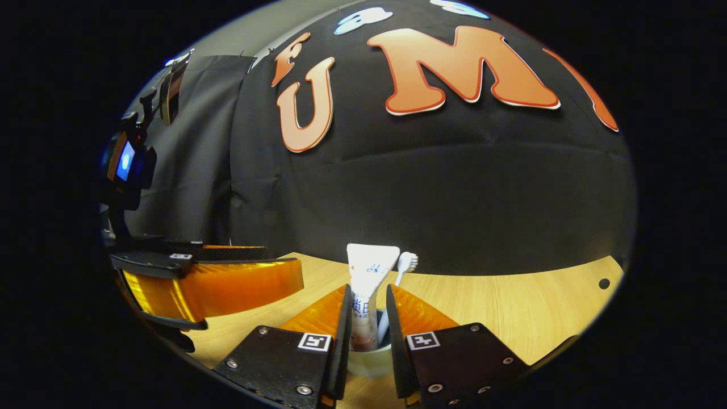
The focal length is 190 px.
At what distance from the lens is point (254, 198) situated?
2.027 feet

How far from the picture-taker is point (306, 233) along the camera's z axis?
1.886 ft

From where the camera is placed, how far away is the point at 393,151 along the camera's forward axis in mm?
339

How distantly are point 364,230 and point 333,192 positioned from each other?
0.135m

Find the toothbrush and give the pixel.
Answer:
(404, 264)

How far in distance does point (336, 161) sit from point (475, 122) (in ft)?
1.058

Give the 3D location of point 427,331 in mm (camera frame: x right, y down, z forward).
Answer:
(33, 73, 71)

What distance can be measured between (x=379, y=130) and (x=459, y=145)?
16.3 centimetres

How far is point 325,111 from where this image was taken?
0.399m

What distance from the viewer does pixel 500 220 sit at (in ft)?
0.854

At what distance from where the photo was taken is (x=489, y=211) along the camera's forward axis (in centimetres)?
27.0

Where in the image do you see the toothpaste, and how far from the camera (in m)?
(368, 278), 0.144 m

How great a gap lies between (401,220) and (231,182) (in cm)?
73.8

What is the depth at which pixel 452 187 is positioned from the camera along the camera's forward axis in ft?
0.976

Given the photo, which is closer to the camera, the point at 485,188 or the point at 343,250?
the point at 485,188

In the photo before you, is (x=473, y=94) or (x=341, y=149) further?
(x=341, y=149)

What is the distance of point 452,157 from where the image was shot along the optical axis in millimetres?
281

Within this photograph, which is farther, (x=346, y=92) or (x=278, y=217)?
(x=278, y=217)

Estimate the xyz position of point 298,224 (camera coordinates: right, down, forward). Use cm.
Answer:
(-22.7, 5.7, 58.7)
